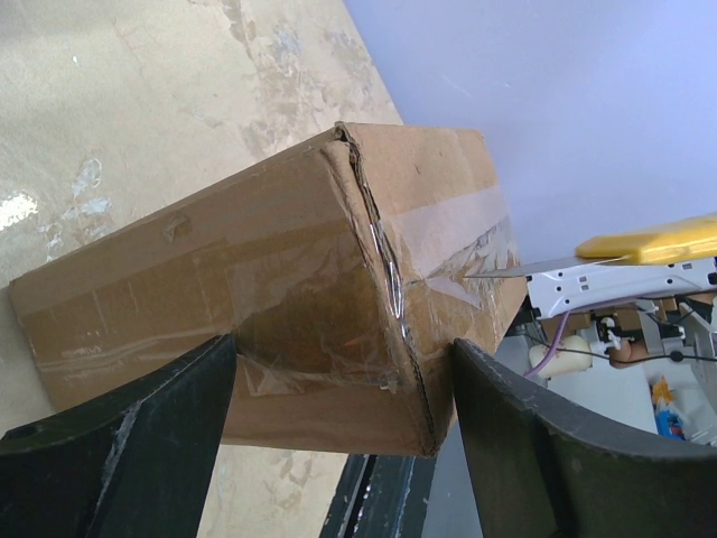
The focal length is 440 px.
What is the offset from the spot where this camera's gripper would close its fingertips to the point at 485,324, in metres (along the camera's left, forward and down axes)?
(-0.055, 0.022, -0.004)

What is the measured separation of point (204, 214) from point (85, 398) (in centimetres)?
14.0

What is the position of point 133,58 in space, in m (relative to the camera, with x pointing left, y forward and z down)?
(0.176, 0.329, -0.163)

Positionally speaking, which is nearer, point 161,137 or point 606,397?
point 161,137

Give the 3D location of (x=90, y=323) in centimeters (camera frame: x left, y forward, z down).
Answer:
(11.9, 18.7, 2.2)

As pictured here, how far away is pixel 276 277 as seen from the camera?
12.4cm

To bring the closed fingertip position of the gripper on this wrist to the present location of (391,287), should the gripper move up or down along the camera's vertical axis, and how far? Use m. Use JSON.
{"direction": "up", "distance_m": 0.021}

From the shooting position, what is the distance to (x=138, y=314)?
16.5 centimetres

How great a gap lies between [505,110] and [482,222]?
0.633 meters

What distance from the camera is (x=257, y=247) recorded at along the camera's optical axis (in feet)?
0.410

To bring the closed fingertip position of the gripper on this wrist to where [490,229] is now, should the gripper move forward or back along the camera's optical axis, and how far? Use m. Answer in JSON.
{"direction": "forward", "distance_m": 0.058}

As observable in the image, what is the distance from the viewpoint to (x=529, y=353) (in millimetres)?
1057

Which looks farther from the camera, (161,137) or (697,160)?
(697,160)

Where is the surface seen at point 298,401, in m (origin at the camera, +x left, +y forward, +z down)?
(0.020, 0.131, 0.039)

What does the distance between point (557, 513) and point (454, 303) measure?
82 mm

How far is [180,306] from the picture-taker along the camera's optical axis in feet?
0.491

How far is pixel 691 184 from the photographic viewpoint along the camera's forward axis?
0.720 meters

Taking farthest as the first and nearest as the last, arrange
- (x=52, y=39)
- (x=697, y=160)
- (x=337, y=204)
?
(x=697, y=160), (x=52, y=39), (x=337, y=204)

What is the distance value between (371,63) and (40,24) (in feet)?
1.677

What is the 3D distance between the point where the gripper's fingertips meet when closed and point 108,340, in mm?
106

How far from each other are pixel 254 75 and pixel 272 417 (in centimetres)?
40.3

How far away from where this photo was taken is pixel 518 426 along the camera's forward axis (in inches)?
3.31

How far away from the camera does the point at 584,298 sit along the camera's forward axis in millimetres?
531

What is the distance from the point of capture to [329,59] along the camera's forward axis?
1.922 ft

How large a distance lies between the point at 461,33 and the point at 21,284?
695 millimetres

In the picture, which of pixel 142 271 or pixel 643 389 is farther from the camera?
pixel 643 389

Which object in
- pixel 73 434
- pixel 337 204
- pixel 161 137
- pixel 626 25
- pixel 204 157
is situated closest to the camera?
pixel 73 434
